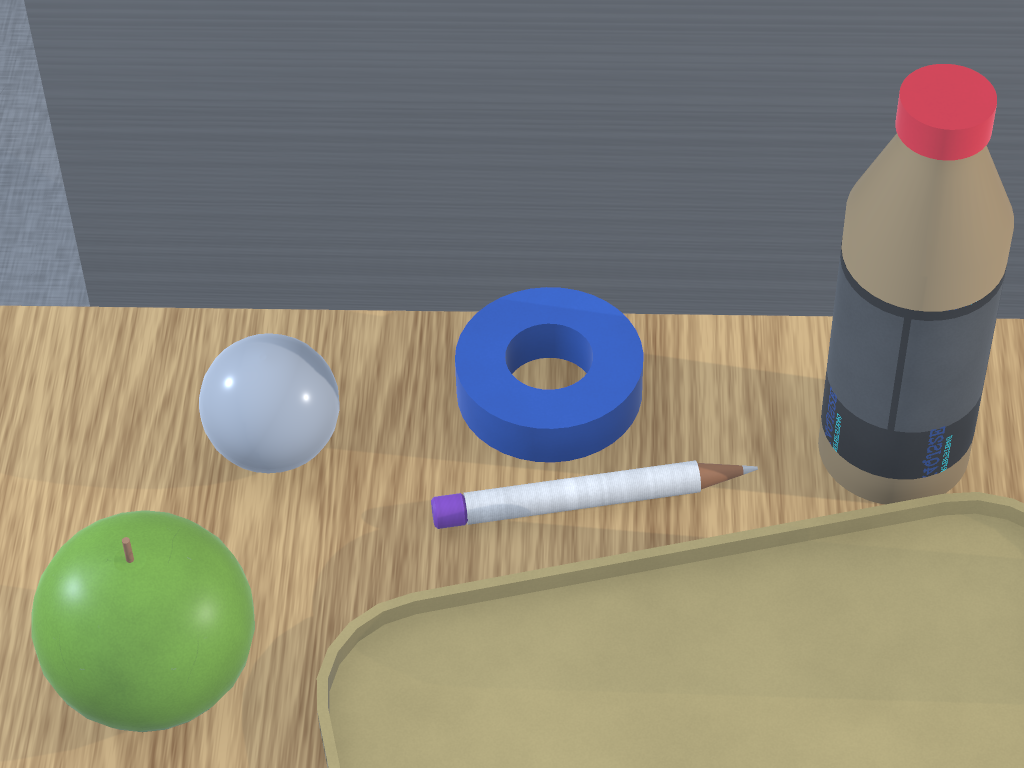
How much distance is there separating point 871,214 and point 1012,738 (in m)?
0.178

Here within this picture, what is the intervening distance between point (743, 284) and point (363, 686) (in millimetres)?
592

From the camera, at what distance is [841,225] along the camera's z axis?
133.5 centimetres

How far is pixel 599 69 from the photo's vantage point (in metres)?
1.256

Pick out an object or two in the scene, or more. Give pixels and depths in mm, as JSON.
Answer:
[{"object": "ball", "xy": [269, 403], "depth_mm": 858}, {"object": "marker", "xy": [580, 492], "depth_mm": 873}]

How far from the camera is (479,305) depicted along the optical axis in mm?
1392

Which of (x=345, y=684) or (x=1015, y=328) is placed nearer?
(x=345, y=684)

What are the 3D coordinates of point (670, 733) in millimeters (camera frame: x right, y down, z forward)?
(52, 115, 816)

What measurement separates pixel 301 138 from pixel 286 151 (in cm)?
1.3

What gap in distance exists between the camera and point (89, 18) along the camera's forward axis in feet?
4.073

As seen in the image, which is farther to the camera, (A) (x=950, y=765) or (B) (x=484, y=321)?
(B) (x=484, y=321)

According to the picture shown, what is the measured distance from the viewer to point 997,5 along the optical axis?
121.5cm

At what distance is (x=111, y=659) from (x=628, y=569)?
7.27 inches

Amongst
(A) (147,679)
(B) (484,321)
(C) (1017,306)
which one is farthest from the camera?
(C) (1017,306)

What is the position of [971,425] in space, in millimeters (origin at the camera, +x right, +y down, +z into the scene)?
(160, 14, 864)

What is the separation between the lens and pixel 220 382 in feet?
2.837

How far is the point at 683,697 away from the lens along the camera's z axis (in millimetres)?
825

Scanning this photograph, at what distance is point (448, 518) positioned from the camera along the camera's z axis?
0.869 metres
